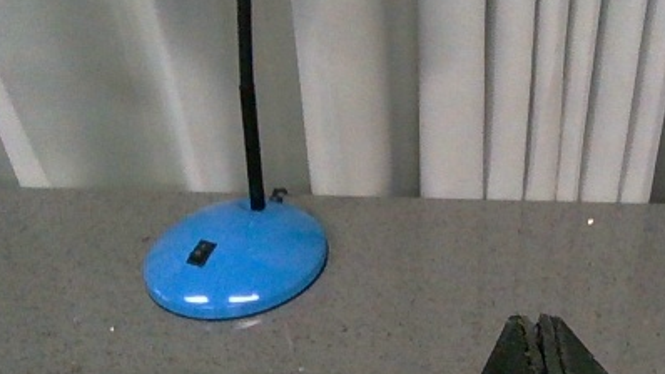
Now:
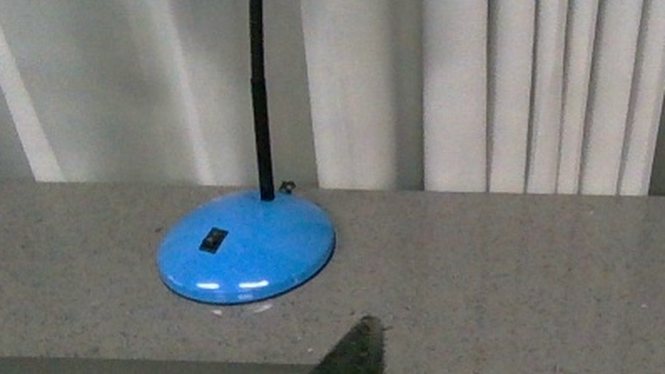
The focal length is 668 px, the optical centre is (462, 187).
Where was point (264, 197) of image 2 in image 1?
[255, 207]
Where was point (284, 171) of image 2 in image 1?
[277, 177]
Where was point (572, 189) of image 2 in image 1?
[571, 197]
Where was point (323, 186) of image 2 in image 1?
[316, 193]
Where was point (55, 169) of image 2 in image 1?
[40, 175]
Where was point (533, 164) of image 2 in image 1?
[532, 171]
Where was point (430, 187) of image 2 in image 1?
[426, 194]
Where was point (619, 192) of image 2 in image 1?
[619, 200]
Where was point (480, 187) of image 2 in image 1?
[477, 195]
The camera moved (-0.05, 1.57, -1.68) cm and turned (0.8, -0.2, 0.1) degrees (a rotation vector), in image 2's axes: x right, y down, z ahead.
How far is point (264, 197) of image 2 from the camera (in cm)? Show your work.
Match in image 1: (255, 207)
Lens distortion: small
Corrected for the turn = (255, 207) rotated by (-0.8, 0.2, -0.1) degrees = (257, 217)
Shift in y = 217 - 197 = 20 px
Pixels from centre = 217 - 187 = 30 px
Depth = (focal length * move down - pixels from centre * move ahead) / shift = (668 * 1.57 - 30 * (-1.68)) / 20 = (1048.76 - (-50.4)) / 20 = 1099.16 / 20 = 55.0 cm
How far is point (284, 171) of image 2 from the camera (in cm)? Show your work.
Match in image 1: (277, 177)
Lens distortion: small
Corrected for the turn = (277, 177) rotated by (-0.8, 0.2, -0.1) degrees = (280, 187)
Shift in y = 187 - 171 = 16 px
Pixels from centre = 187 - 187 = 0 px
Depth = (focal length * move down - pixels from centre * move ahead) / shift = (668 * 1.57 - 0 * (-1.68)) / 16 = (1048.76 - 0) / 16 = 1048.76 / 16 = 65.5 cm
